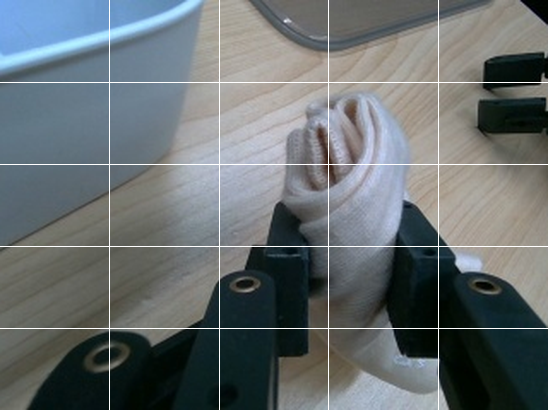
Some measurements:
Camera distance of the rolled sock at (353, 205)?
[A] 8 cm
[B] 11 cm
A
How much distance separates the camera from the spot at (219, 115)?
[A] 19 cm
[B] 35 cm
A
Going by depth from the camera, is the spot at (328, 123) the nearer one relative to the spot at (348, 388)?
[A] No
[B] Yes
B
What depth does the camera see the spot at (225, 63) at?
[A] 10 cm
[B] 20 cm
B
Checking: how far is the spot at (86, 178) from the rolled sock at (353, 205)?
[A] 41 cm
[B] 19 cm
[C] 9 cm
C
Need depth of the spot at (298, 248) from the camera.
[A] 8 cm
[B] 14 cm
A
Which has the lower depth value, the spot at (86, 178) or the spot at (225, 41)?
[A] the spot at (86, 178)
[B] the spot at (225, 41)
A
